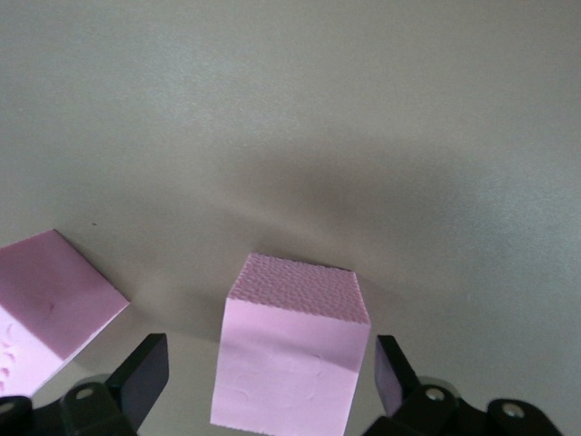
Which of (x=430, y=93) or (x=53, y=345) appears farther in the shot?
(x=430, y=93)

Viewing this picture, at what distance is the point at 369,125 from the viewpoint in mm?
183

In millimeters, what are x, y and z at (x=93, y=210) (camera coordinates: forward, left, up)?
(200, 114, 7)

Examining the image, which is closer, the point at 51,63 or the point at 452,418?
the point at 452,418

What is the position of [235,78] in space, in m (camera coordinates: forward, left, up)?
(0.181, 0.030, 0.074)

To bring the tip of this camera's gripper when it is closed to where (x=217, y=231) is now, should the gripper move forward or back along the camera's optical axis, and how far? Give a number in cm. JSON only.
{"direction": "forward", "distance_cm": 3.5}

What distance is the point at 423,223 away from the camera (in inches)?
7.58

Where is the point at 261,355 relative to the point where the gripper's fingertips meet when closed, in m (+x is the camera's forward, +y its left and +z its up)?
(-0.016, 0.003, 0.006)

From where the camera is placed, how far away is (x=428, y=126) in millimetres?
182

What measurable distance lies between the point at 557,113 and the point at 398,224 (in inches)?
3.81

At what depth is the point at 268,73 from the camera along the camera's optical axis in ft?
0.590

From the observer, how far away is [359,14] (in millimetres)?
172

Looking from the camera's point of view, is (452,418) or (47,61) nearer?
(452,418)

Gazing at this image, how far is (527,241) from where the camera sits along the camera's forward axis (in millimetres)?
192

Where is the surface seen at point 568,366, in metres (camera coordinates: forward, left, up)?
(0.206, -0.163, -0.085)

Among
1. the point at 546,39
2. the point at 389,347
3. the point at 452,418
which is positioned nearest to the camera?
the point at 452,418

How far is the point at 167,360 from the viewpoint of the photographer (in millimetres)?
152

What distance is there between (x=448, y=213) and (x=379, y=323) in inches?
2.92

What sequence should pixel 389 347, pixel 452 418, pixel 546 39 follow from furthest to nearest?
pixel 546 39 > pixel 389 347 > pixel 452 418

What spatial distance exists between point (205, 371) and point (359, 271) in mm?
115

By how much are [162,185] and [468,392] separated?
220 millimetres

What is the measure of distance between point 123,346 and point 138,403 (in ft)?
0.360

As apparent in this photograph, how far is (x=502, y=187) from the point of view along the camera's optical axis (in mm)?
186

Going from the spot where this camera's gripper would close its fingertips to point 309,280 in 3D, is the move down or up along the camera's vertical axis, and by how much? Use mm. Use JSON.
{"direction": "up", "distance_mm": 33}

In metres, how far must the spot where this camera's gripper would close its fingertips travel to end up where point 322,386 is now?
0.028

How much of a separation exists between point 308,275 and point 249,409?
0.221ft

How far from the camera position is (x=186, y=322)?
0.213 meters
